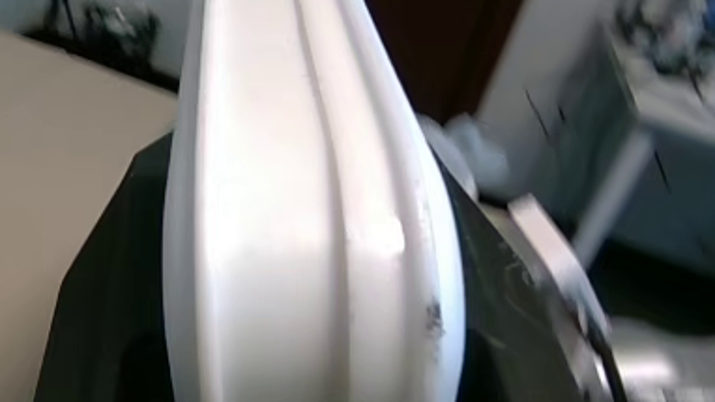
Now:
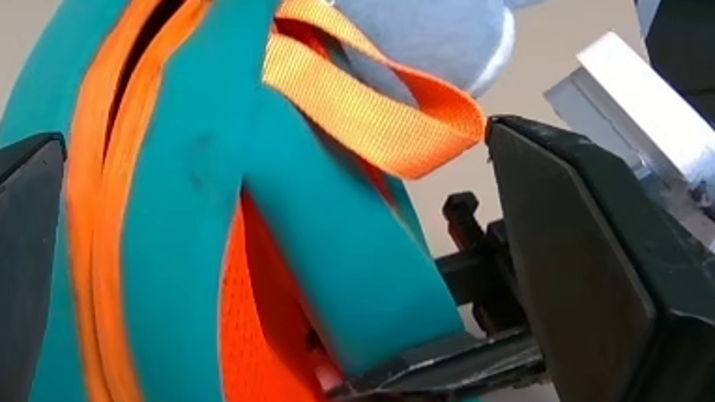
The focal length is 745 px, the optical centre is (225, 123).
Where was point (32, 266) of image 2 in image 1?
on the gripper
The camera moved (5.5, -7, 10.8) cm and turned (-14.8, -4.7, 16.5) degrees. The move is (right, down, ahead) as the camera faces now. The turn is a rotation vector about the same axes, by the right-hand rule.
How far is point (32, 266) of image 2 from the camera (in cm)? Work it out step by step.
Match in image 1: it moves with the camera, so can't triangulate
Depth ≈ 10.2 cm
